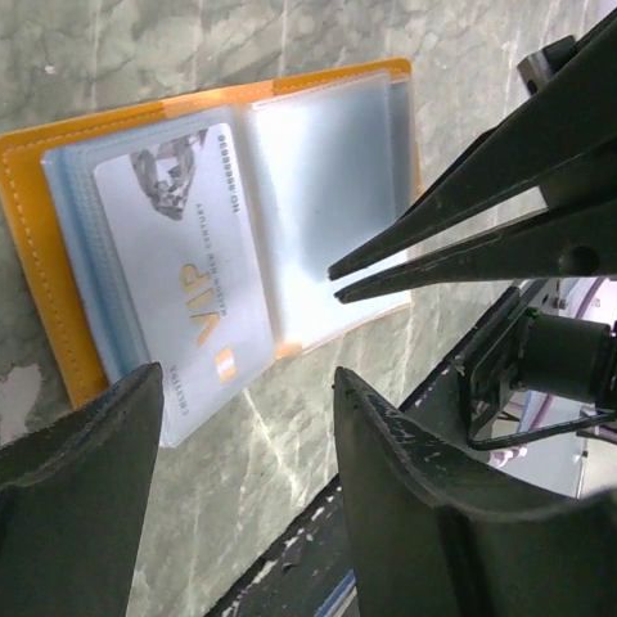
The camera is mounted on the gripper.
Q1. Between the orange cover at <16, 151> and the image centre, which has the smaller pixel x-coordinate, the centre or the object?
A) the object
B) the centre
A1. A

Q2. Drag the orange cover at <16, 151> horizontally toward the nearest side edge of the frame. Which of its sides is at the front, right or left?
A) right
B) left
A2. B

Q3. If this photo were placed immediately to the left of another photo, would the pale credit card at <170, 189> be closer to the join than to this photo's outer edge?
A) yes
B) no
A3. B

